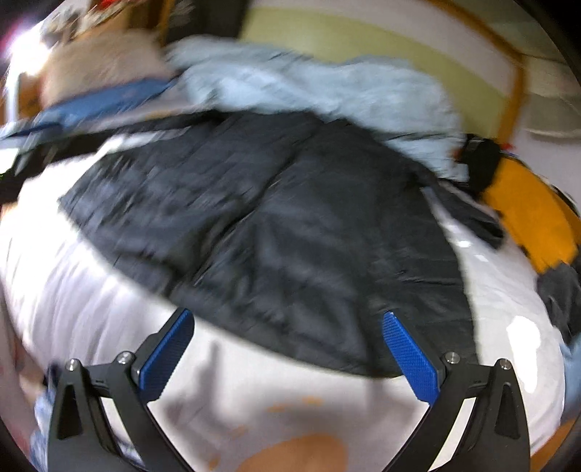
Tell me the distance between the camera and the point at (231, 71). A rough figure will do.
583mm.

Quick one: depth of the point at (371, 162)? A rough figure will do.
418mm.

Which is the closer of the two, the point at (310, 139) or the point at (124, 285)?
The point at (124, 285).

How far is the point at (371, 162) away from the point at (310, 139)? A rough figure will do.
141mm.

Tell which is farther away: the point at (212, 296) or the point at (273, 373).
The point at (212, 296).

